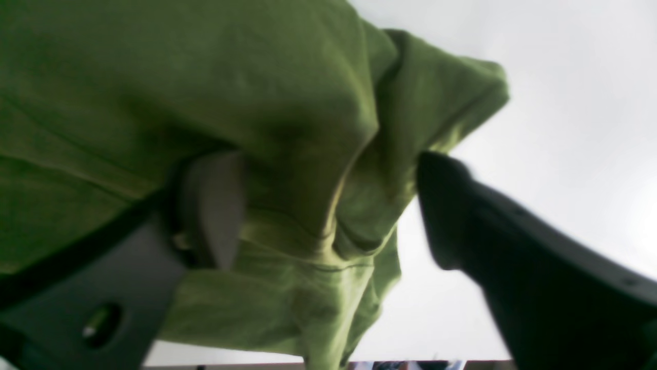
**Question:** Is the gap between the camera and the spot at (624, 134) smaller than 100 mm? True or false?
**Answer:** False

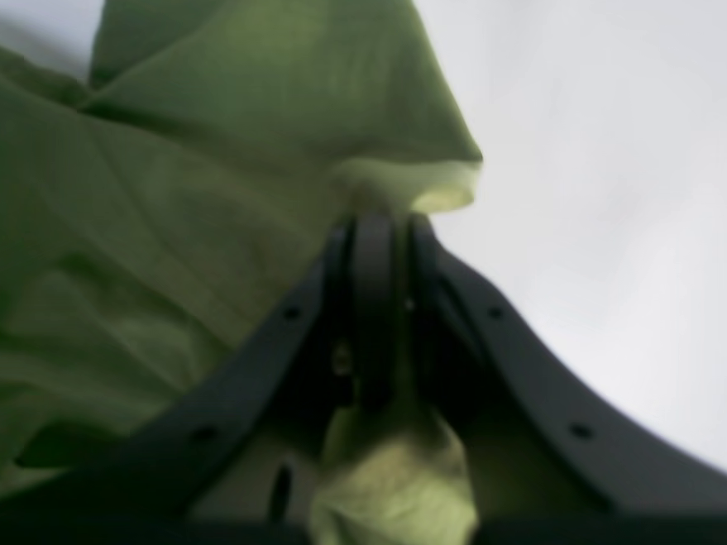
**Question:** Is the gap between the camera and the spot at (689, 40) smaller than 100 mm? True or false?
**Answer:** False

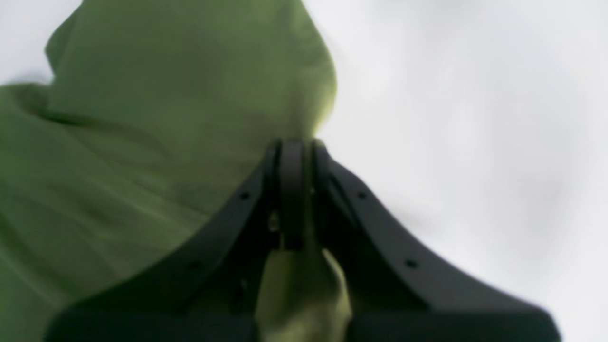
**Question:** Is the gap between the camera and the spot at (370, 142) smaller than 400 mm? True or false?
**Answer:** True

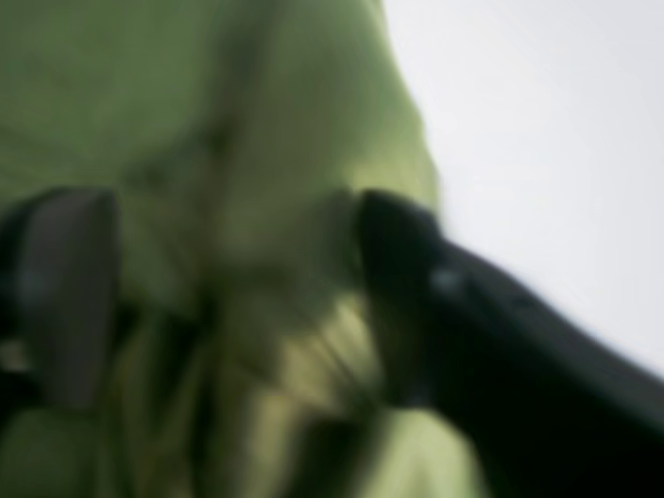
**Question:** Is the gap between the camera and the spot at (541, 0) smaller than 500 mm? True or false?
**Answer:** True

